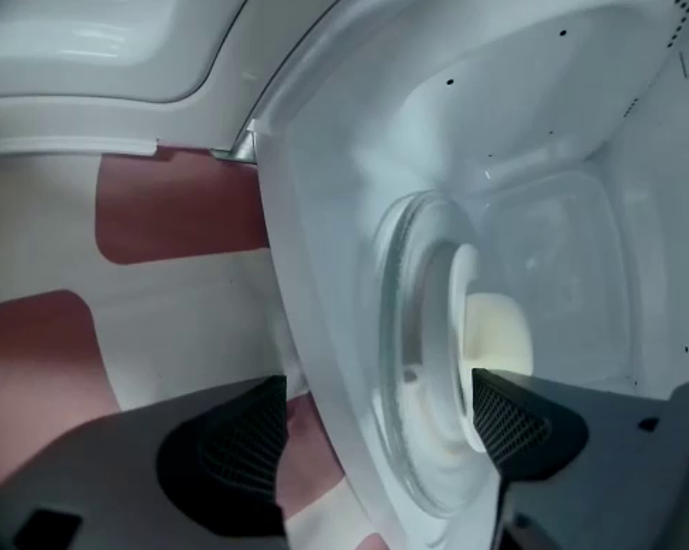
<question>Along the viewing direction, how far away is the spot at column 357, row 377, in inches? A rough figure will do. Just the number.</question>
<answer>3</answer>
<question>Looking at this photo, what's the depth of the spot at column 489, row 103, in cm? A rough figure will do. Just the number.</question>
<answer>9</answer>
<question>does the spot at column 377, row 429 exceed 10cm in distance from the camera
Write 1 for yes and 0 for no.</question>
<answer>0</answer>
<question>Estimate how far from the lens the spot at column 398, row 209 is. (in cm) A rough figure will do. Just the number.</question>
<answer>11</answer>
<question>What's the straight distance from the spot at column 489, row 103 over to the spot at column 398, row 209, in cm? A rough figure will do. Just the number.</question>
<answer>10</answer>
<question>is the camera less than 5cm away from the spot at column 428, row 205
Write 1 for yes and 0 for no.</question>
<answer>0</answer>
